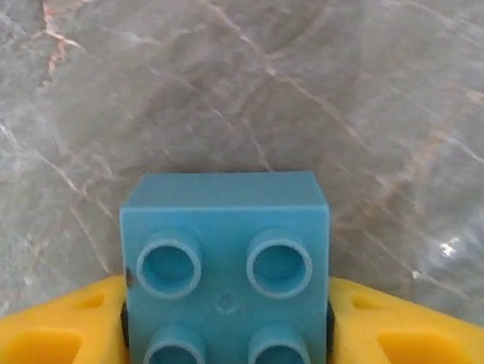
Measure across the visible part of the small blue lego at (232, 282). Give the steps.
Real size ≈ 3.1 cm
Edges: (127, 285), (328, 281)
Apparent size = √((328 - 127)² + (285 - 281)²) = 201 px
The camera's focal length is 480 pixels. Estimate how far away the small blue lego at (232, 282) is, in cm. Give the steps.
Depth = focal length × real size / apparent size = 480 × 3.1 / 201 = 7.4 cm
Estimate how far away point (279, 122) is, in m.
0.092
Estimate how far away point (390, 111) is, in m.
0.089
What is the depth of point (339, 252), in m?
0.095
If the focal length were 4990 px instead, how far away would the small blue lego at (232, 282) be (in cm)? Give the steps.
Depth = focal length × real size / apparent size = 4990 × 3.1 / 201 = 77.0 cm
